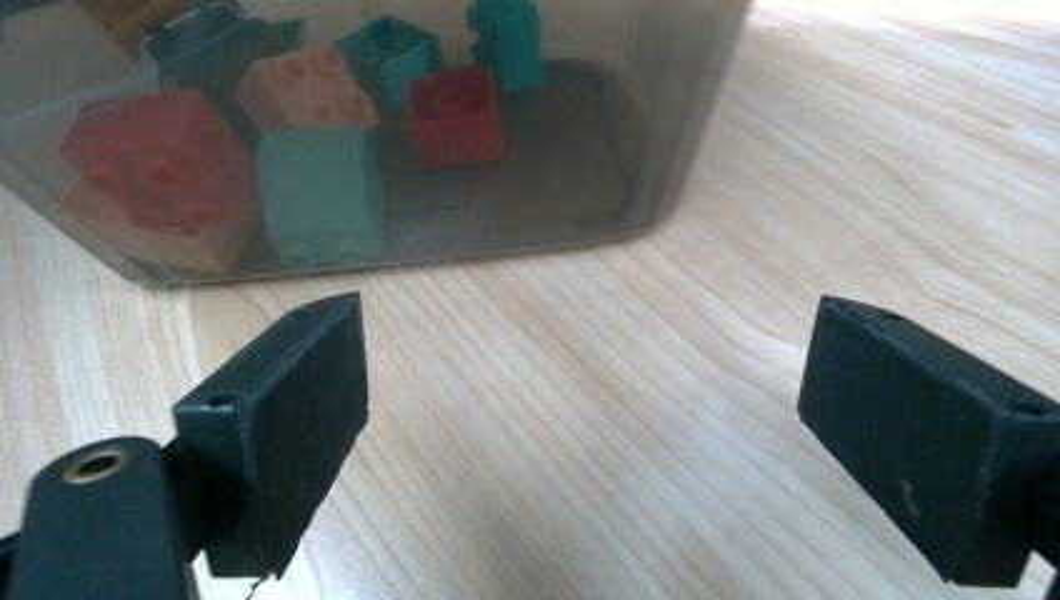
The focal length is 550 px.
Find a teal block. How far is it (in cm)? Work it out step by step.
Location: (318, 171)
Opposite edges: (263, 203), (382, 191)
Apparent size = sqrt((382 - 263)^2 + (203 - 191)^2) = 120 px
True size: about 3.4 cm
Distance from the camera = focal length * true size / apparent size = 550 * 3.4 / 120 = 15.6 cm
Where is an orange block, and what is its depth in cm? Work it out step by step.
Location: (298, 93)
Opposite edges: (236, 90), (358, 87)
Apparent size = sqrt((358 - 236)^2 + (90 - 87)^2) = 122 px
True size: about 2.8 cm
Distance from the camera = focal length * true size / apparent size = 550 * 2.8 / 122 = 12.6 cm
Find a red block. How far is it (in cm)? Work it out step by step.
Location: (453, 106)
Opposite edges: (409, 124), (498, 113)
Apparent size = sqrt((498 - 409)^2 + (124 - 113)^2) = 90 px
True size: about 2.2 cm
Distance from the camera = focal length * true size / apparent size = 550 * 2.2 / 90 = 13.4 cm
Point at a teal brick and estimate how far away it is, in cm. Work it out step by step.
Location: (508, 38)
Opposite edges: (473, 48), (540, 42)
Apparent size = sqrt((540 - 473)^2 + (48 - 42)^2) = 67 px
True size: about 1.5 cm
Distance from the camera = focal length * true size / apparent size = 550 * 1.5 / 67 = 12.3 cm
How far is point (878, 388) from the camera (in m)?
0.076
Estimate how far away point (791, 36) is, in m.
0.268
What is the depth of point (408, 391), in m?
0.153
